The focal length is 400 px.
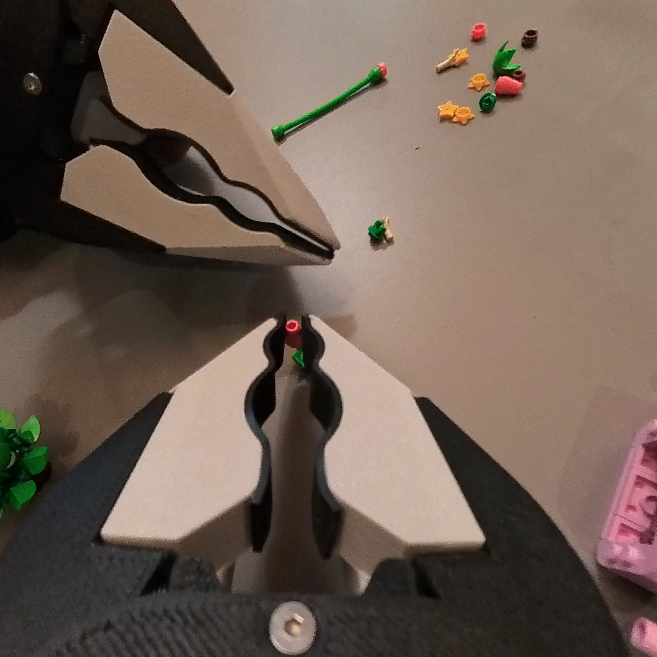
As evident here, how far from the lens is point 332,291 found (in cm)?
18.4

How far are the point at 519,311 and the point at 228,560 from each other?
144mm

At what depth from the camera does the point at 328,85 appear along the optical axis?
246mm

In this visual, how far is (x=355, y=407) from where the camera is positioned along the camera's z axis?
9.1 centimetres

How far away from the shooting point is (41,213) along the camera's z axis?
14.1 centimetres

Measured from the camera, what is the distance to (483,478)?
0.247 ft

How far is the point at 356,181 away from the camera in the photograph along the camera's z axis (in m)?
0.210

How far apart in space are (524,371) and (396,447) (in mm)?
96

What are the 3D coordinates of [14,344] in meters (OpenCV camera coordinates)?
(-0.170, 0.009, 0.200)

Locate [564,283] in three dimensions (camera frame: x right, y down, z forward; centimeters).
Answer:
(9.3, -1.7, 16.9)

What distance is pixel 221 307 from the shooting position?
190 mm

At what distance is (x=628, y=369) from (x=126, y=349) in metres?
0.210

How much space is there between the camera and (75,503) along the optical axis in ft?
0.209

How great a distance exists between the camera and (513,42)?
0.767ft

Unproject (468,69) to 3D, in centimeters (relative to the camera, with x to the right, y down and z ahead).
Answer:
(7.4, -13.8, 23.1)

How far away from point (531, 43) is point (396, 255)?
14.2 centimetres
